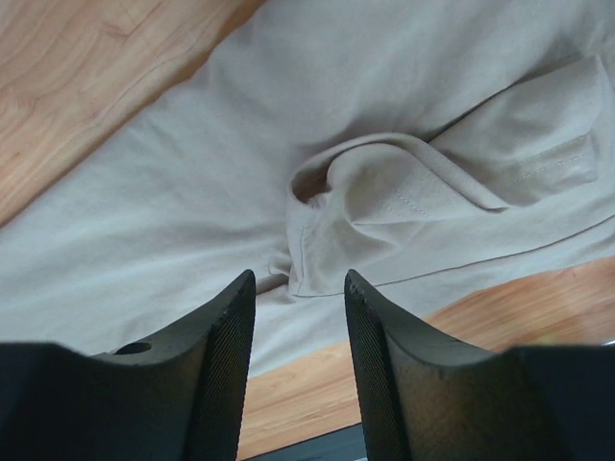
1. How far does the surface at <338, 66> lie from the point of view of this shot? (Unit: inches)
about 5.9 inches
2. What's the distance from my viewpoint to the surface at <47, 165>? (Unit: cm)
about 17.8 centimeters
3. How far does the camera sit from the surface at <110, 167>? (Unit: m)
about 0.174 meters
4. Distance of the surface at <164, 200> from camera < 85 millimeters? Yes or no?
no
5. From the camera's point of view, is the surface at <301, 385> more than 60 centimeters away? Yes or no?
no
